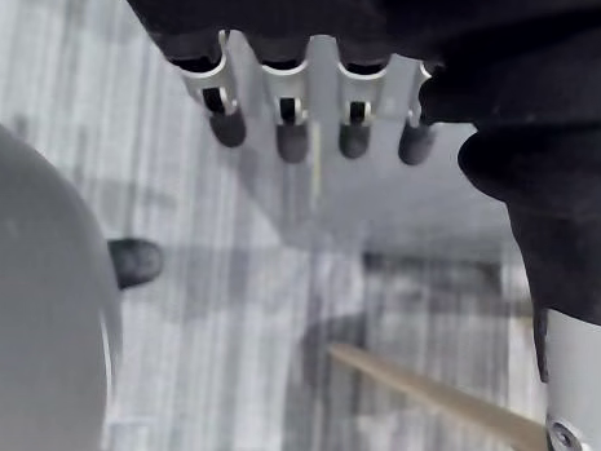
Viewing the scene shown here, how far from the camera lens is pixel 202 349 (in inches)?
21.79

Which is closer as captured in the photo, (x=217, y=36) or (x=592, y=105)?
(x=592, y=105)

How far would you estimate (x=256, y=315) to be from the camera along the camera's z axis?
23.05 inches

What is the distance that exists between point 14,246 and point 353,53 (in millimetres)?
180

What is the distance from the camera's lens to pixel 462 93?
64mm

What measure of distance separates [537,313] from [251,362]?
54.3 cm

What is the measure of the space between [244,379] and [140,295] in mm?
194

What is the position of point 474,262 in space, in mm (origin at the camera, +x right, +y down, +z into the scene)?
(334, 71, 725)

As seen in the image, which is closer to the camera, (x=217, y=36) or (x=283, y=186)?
(x=217, y=36)

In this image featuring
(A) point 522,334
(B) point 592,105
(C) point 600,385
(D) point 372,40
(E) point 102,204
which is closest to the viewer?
(B) point 592,105

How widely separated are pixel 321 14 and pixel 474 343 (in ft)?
2.426

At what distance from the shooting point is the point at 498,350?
0.713m

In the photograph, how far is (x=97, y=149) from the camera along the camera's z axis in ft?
1.809

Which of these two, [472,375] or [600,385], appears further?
[472,375]

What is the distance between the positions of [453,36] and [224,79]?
9.2 centimetres

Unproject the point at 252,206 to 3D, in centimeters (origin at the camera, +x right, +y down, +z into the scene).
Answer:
(-7.4, -3.0, 60.9)

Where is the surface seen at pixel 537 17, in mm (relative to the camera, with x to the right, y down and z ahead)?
(30, -26, 50)

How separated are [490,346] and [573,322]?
74.3 cm

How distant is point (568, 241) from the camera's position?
0.200 feet

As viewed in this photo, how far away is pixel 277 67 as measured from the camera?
135 millimetres

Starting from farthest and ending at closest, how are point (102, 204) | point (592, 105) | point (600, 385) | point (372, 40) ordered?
point (102, 204)
point (372, 40)
point (600, 385)
point (592, 105)

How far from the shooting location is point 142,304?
1.767 feet

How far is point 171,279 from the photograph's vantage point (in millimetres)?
555
